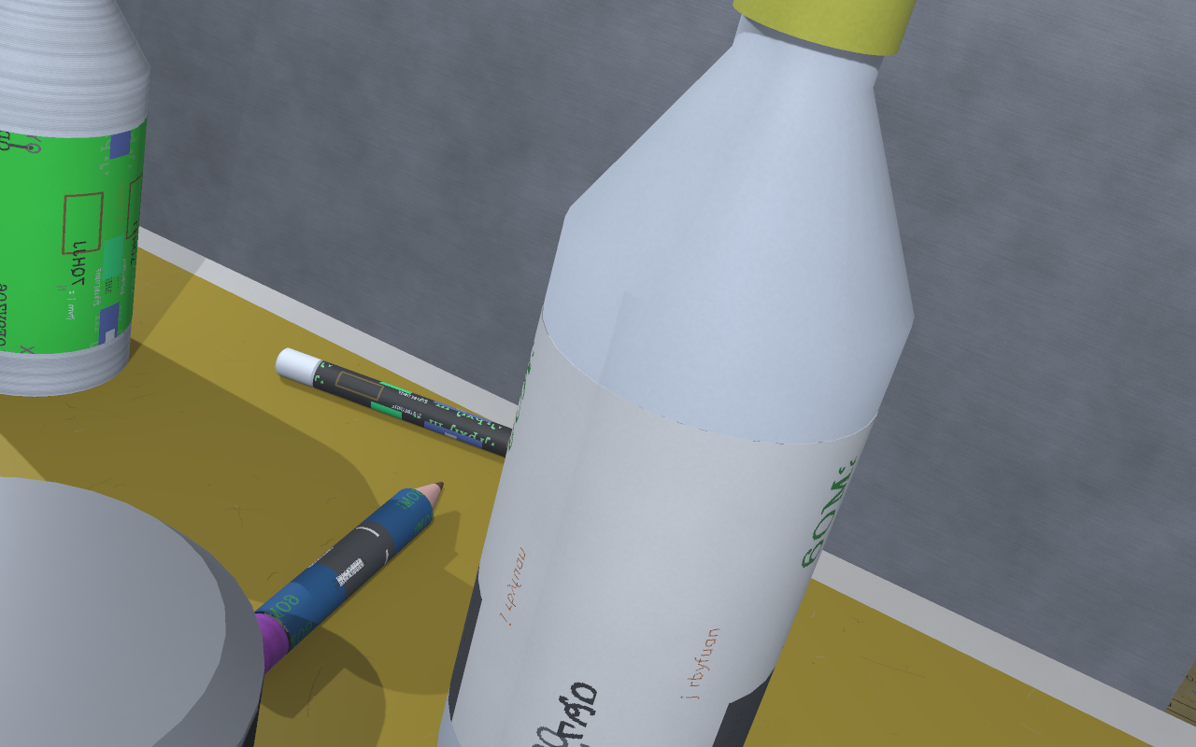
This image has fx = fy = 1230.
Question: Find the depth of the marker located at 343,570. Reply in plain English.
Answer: Somewhere near 31.9 centimeters.

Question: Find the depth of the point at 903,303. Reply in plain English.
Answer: Somewhere near 22.4 centimeters.

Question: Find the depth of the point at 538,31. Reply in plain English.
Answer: Somewhere near 75.9 centimeters.

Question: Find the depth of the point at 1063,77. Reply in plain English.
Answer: Somewhere near 63.8 centimeters.

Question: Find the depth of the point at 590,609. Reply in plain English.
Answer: Somewhere near 23.6 centimeters.

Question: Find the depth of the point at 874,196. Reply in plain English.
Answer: Somewhere near 21.5 centimeters.

